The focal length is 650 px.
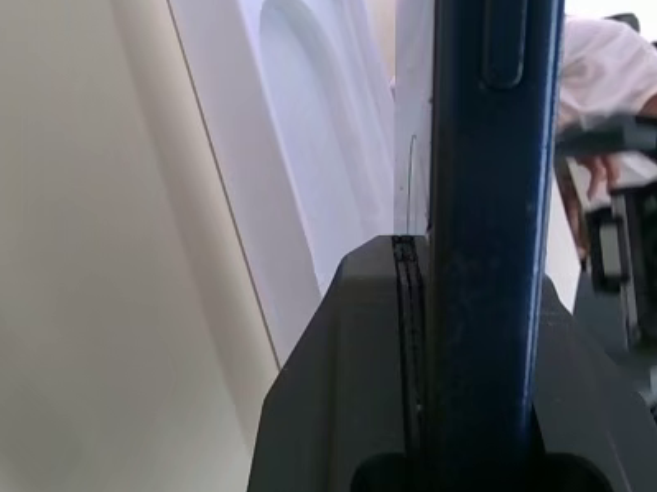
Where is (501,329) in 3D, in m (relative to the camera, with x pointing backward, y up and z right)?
(-0.057, -0.007, 0.015)

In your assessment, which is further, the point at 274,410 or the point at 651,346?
the point at 651,346

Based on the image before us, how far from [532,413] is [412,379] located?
0.012m

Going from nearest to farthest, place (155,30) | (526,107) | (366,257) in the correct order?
(526,107) → (366,257) → (155,30)

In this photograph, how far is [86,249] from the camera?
184 millimetres

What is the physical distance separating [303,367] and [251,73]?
0.180 m

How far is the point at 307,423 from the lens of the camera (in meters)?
0.063

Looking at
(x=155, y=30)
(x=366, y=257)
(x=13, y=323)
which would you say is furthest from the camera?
(x=155, y=30)

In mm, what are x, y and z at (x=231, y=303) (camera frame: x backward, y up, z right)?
(-239, -21, -35)

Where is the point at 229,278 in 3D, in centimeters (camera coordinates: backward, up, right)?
(-24.0, -1.2, -3.5)

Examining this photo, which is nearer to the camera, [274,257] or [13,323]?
[13,323]

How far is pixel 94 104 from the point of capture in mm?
198

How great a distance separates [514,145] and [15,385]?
0.467 ft

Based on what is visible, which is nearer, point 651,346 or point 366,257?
point 366,257

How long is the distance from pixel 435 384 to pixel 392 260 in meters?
0.024

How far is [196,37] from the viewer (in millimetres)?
233

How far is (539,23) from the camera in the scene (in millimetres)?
54

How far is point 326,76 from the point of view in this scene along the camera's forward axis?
32.4 cm

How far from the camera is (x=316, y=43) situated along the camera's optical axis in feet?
1.044

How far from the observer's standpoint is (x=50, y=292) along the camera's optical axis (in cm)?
17.0

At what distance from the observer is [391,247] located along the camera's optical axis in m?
0.085
